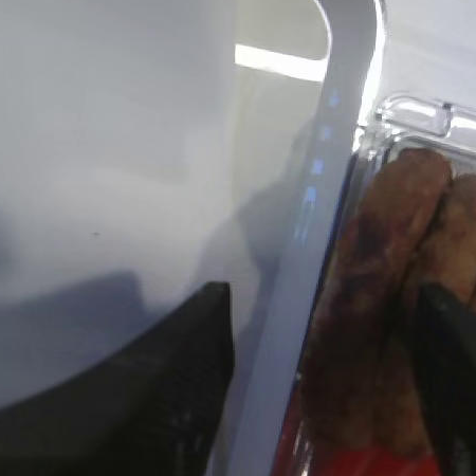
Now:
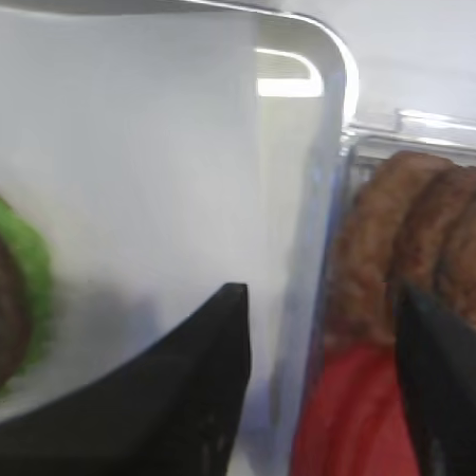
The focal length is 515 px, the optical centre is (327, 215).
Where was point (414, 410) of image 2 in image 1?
on the gripper
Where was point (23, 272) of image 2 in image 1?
out of view
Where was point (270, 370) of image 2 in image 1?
hidden
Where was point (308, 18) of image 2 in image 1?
out of view
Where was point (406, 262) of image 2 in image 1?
hidden
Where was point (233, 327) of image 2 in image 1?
on the gripper
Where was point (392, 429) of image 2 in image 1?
out of view
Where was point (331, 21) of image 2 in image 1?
out of view
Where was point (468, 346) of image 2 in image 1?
on the gripper
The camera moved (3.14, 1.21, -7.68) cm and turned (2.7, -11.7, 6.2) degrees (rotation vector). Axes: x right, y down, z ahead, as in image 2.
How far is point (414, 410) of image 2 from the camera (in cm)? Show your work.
Match in image 1: it moves with the camera, so can't triangulate
Depth ≈ 10.5 cm
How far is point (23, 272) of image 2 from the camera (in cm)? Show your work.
Match in image 1: out of view, so can't triangulate
Depth ≈ 22.5 cm
